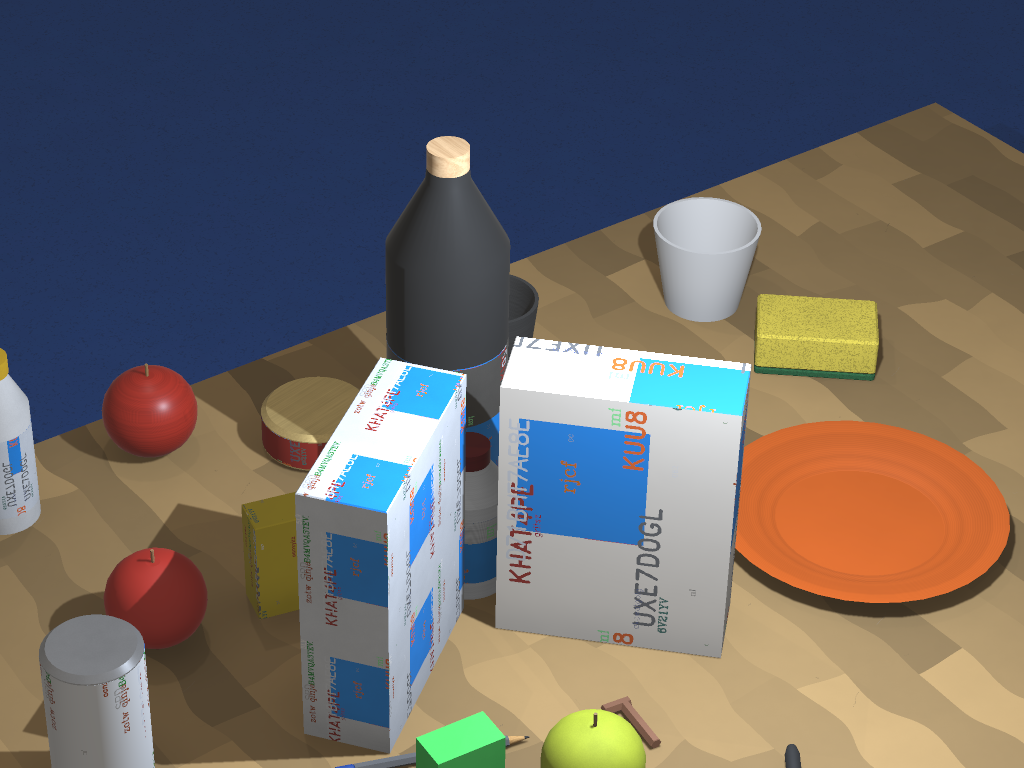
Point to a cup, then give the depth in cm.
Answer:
(705, 255), 208.6 cm

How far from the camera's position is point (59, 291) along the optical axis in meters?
3.283

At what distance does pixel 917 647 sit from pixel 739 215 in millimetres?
482

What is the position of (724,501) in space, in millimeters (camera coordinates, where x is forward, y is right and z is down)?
(1715, 143, 79)

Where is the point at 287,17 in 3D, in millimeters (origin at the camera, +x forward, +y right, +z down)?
(3913, -344, -561)

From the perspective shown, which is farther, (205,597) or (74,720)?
(205,597)

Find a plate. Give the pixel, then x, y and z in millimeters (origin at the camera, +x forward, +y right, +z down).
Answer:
[867,512], at (1927, 268, 97)

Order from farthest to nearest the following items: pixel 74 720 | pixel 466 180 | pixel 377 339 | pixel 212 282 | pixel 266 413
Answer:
pixel 212 282, pixel 377 339, pixel 266 413, pixel 466 180, pixel 74 720

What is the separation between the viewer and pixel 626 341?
2114 millimetres

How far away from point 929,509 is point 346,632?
50.8 centimetres

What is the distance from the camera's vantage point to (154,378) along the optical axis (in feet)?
6.376

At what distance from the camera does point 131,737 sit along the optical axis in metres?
1.627

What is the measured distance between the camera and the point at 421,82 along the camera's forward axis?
3.753m

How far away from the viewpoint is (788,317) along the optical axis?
6.824 ft

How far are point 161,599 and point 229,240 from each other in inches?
66.11

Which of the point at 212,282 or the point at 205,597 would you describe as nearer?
the point at 205,597

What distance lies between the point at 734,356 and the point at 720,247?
11.7cm

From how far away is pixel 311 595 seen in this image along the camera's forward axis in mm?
1650

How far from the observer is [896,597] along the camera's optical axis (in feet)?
5.995
